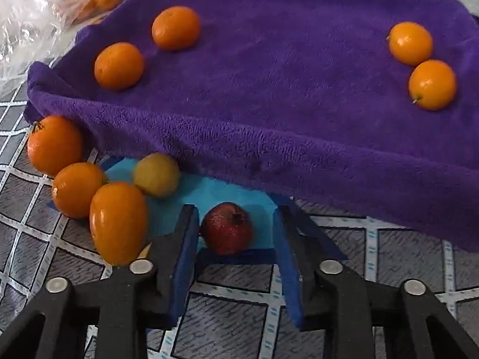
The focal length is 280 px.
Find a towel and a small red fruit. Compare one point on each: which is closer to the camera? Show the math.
Towel: at (287, 97), depth ≈ 17.3 cm
Small red fruit: at (226, 229), depth ≈ 11.1 cm
Depths: 11.1 < 17.3
Closer: small red fruit
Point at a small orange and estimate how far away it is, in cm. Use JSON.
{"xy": [432, 82], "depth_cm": 13.6}
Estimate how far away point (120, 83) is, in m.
0.19
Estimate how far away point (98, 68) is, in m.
0.19
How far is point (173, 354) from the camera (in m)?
0.10
